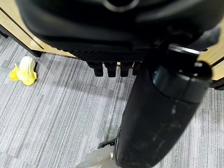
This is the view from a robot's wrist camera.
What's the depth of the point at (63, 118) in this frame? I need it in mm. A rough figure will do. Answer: approximately 631 millimetres
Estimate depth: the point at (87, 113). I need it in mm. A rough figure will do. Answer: approximately 628 millimetres
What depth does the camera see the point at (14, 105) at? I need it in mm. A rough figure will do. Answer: approximately 683 millimetres
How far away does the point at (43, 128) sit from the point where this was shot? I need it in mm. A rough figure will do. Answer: approximately 624 millimetres
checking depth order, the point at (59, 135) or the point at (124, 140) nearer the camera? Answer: the point at (124, 140)
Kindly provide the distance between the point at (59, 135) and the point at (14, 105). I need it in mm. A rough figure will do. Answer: approximately 375 millimetres
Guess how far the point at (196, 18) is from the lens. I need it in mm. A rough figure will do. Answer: approximately 42 millimetres
